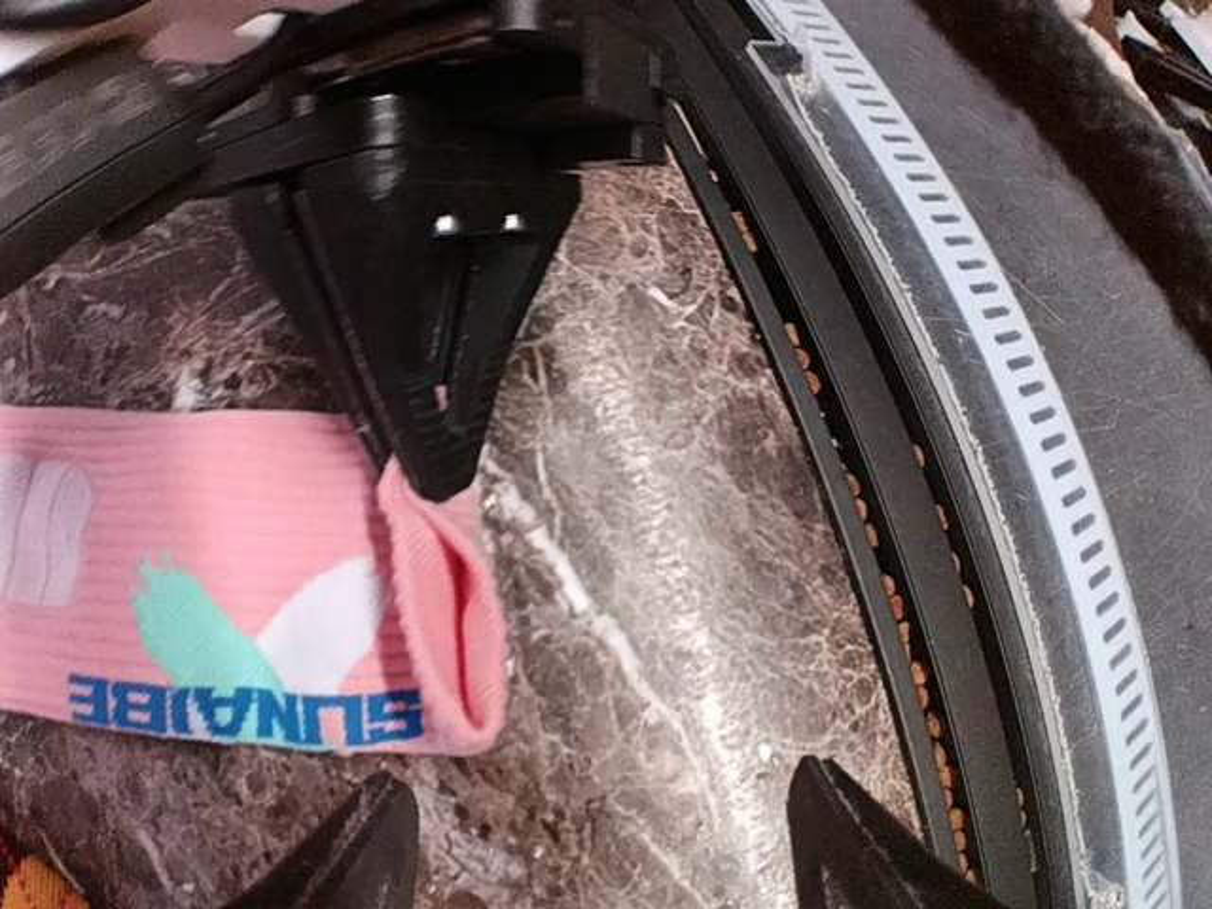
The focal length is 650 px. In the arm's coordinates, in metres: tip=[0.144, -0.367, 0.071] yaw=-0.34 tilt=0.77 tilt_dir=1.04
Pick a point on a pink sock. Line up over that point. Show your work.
Pink sock: at (216, 576)
Where the gripper would land: (559, 758)
Error right in the image ≈ -0.083 m
Error up in the image ≈ 0.040 m
Image right, in the arm's axes = (cos(yaw), sin(yaw)) = (cos(-0.34), sin(-0.34)) = (0.943, -0.333)
Image up, in the arm's axes = (-sin(yaw), cos(yaw)) = (0.333, 0.943)
Move = error right * image right + error up * image up = -0.083 * (0.943, -0.333) + 0.040 * (0.333, 0.943) = (-0.065, 0.065) m
New position = tip + move = (0.144, -0.367) + (-0.065, 0.065) = (0.079, -0.302) m
Length of the move = sqrt((-0.065)^2 + 0.065^2) = 0.092 m
Lined up to begin with (within 0.02 m)? 0.092 >= 0.02, so no
